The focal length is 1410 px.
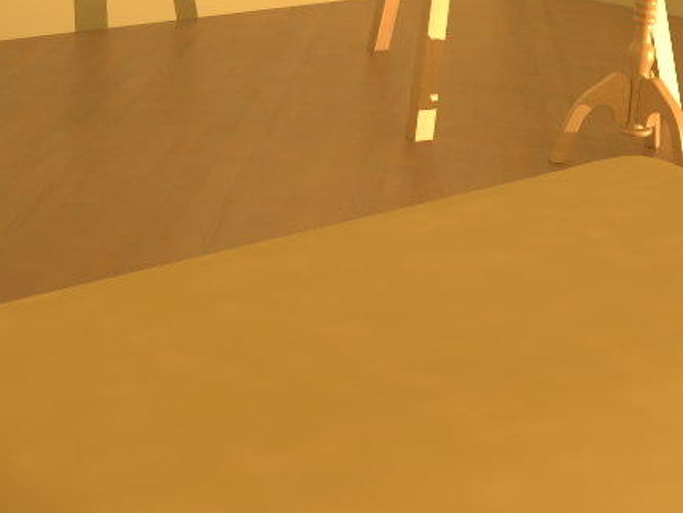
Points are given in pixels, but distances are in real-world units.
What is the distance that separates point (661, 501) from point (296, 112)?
2735 millimetres

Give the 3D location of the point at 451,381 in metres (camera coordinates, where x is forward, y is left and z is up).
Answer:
(1.17, -0.09, -0.10)

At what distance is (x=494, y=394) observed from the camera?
1156mm

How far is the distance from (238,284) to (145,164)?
186 centimetres

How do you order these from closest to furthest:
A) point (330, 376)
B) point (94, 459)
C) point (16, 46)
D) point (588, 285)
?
1. point (94, 459)
2. point (330, 376)
3. point (588, 285)
4. point (16, 46)

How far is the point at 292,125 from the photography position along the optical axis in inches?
140

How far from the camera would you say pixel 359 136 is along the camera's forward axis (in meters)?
3.47

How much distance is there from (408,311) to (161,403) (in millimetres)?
291

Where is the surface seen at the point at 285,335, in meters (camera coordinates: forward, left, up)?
(1.25, 0.05, -0.07)

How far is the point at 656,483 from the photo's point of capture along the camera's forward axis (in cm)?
103

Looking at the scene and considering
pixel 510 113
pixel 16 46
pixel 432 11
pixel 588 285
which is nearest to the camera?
pixel 588 285

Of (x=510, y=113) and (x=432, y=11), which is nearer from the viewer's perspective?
(x=432, y=11)

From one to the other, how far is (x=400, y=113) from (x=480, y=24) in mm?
1312

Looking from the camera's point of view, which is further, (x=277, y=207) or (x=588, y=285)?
(x=277, y=207)

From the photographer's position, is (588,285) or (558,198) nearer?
(588,285)

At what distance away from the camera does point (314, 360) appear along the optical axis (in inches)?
47.2

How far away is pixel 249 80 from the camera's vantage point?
157 inches

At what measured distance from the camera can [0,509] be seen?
38.5 inches

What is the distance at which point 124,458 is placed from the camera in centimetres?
103

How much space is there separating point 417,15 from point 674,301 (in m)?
3.77

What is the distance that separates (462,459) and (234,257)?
45 cm

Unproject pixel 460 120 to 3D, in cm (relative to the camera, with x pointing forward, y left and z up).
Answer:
(364, -31, 35)

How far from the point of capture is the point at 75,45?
14.3 ft
